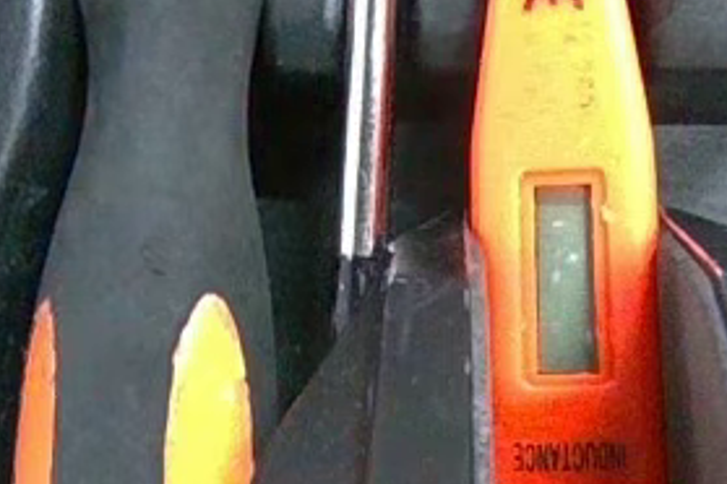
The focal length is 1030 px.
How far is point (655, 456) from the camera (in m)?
0.083
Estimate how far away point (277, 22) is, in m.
0.101
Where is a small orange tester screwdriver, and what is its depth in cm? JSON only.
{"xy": [561, 55], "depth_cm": 8.8}
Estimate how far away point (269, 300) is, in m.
0.094
